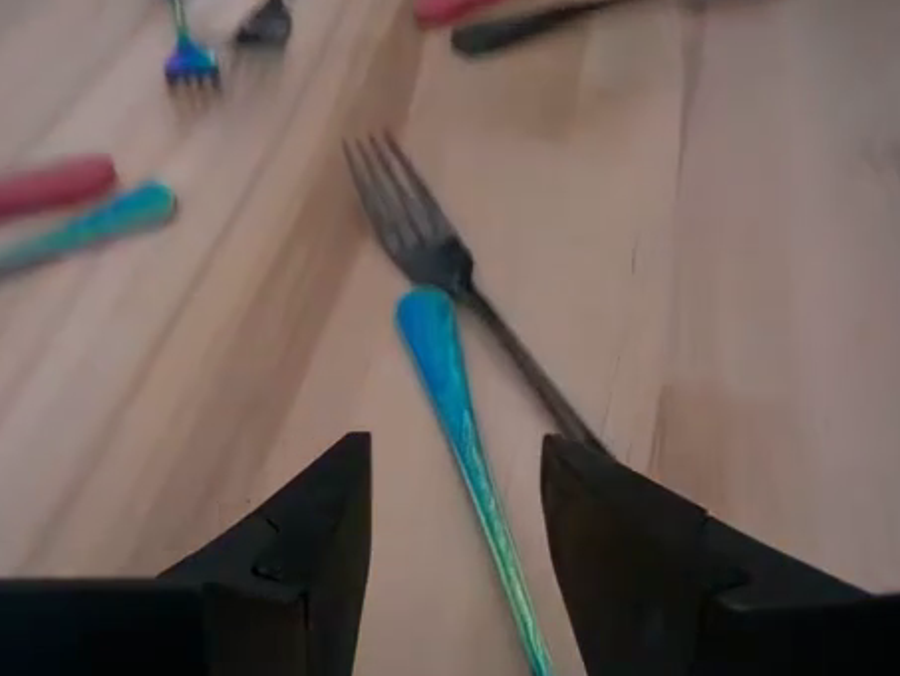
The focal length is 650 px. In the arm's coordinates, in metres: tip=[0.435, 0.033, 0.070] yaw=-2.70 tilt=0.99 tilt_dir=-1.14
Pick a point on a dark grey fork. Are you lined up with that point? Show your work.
Dark grey fork: pixel (440, 263)
Going straight down, the gripper lands at: (447, 598)
Offset right in the picture ~ 0.000 m
Offset up in the picture ~ 0.112 m
Picture right, in the arm's axes = (cos(yaw), sin(yaw)) = (cos(-2.70), sin(-2.70)) = (-0.904, -0.427)
Picture up, in the arm's axes = (-sin(yaw), cos(yaw)) = (0.427, -0.904)
Move = offset right * picture right + offset up * picture up = 0.000 * (-0.904, -0.427) + 0.112 * (0.427, -0.904) = (0.048, -0.101) m
Target = tip + move = (0.435, 0.033) + (0.048, -0.101) = (0.483, -0.068) m
Distance to move = sqrt(0.048**2 + (-0.101)**2) = 0.112 m
Lined up (within 0.02 m)? 0.112 >= 0.02, so no
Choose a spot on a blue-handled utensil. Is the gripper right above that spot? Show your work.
Blue-handled utensil: pixel (457, 442)
Going straight down, the gripper lands at: (447, 598)
Offset right in the picture ~ 0.004 m
Offset up in the picture ~ 0.043 m
Picture right, in the arm's axes = (cos(yaw), sin(yaw)) = (cos(-2.70), sin(-2.70)) = (-0.904, -0.427)
Picture up, in the arm's axes = (-sin(yaw), cos(yaw)) = (0.427, -0.904)
Move = offset right * picture right + offset up * picture up = 0.004 * (-0.904, -0.427) + 0.043 * (0.427, -0.904) = (0.015, -0.041) m
Target = tip + move = (0.435, 0.033) + (0.015, -0.041) = (0.450, -0.008) m
Distance to move = sqrt(0.015**2 + (-0.041)**2) = 0.044 m
Lined up (within 0.02 m)? 0.044 >= 0.02, so no
